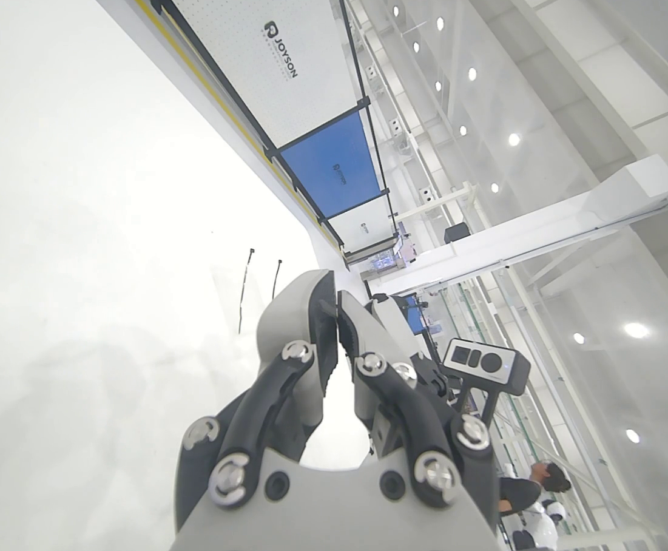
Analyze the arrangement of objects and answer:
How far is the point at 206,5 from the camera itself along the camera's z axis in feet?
3.966

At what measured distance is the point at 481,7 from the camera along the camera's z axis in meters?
3.551

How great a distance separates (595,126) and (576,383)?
3.368 m

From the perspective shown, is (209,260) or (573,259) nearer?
(209,260)

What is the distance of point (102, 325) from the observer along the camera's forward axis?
0.582 feet

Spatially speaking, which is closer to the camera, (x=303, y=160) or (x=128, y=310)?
(x=128, y=310)

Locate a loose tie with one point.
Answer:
(244, 290)

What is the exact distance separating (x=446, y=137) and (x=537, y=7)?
1889mm

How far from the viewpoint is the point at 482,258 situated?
3034mm

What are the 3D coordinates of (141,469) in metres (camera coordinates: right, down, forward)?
(-0.125, 0.125, 0.172)

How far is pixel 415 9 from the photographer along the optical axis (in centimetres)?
447.9

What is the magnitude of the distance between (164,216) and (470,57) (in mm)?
5136

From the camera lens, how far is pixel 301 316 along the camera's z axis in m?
0.101

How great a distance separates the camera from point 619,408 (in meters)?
3.413

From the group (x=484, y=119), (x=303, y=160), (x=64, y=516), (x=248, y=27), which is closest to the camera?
(x=64, y=516)

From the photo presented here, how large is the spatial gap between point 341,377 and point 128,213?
1.510 feet

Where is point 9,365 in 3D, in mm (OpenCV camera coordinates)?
(-161, 44, 131)

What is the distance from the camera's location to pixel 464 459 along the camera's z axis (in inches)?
2.55
